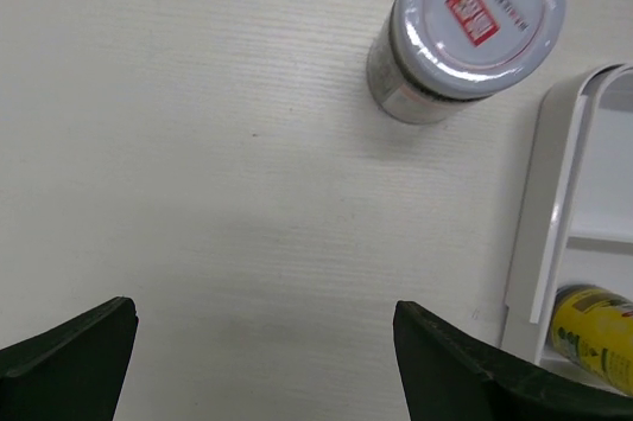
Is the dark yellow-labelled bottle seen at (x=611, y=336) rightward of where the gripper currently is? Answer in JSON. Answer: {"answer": true}
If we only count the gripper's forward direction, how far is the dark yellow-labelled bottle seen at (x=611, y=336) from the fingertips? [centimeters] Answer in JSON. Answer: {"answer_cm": 2.7}
